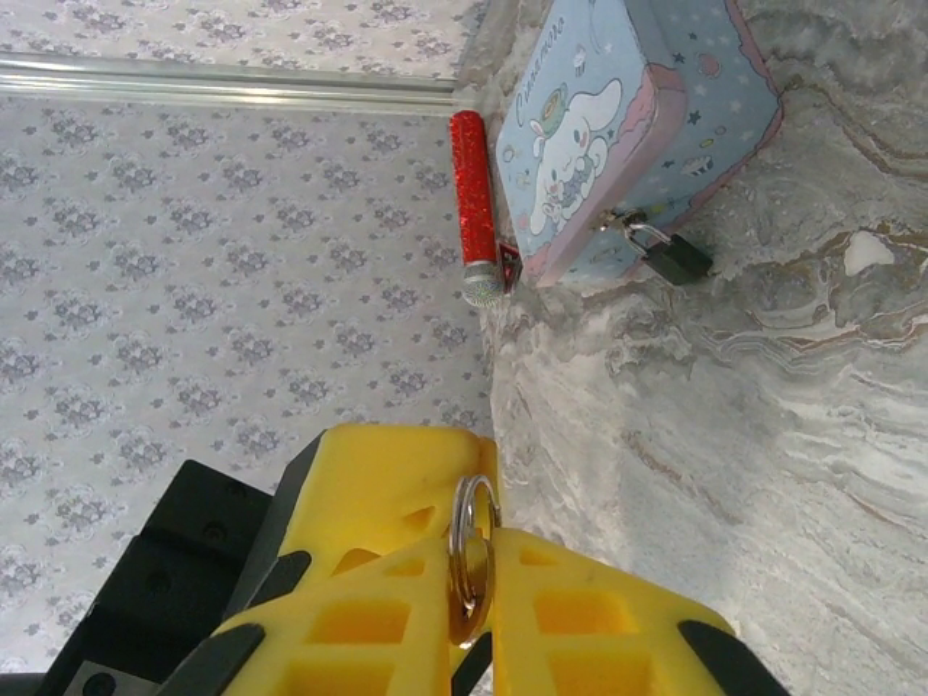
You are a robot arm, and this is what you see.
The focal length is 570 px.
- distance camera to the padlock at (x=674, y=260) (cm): 32.8
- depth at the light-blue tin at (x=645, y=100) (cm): 25.9
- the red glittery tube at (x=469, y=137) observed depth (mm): 660
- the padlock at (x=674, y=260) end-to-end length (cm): 5.5
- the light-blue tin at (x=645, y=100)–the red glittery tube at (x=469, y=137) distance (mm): 430
